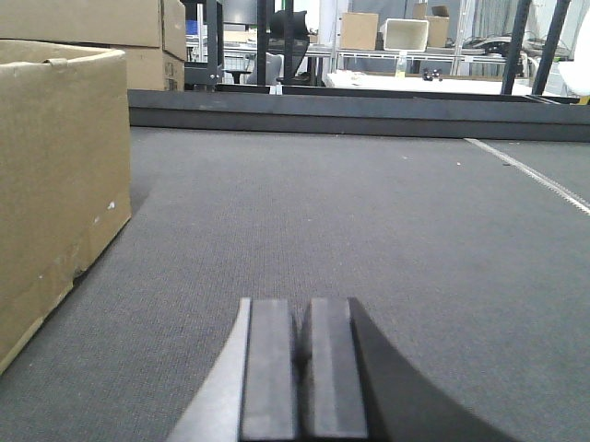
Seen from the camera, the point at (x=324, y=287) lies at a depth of 416 mm.
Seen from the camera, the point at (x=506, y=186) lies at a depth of 707 mm.
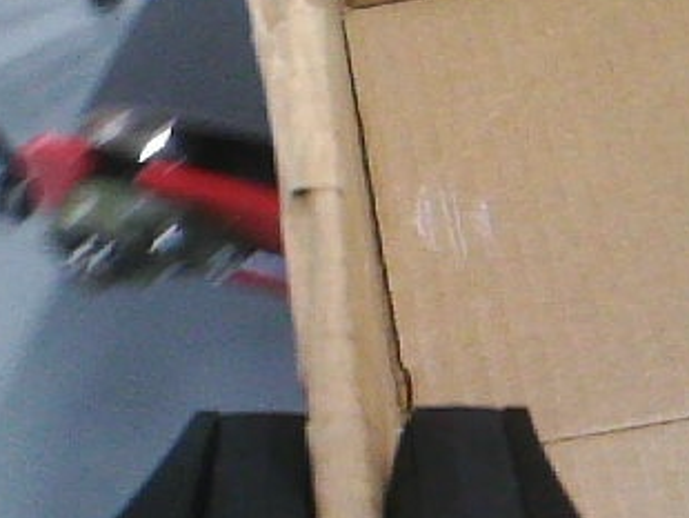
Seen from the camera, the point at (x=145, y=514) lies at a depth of 91 mm.
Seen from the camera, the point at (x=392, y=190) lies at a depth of 314 mm.
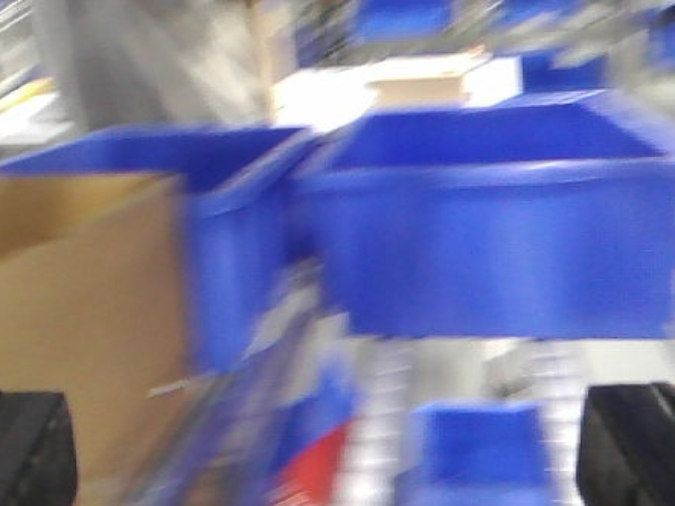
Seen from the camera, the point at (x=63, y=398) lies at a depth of 118 mm.
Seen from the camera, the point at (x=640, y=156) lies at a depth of 764 mm.
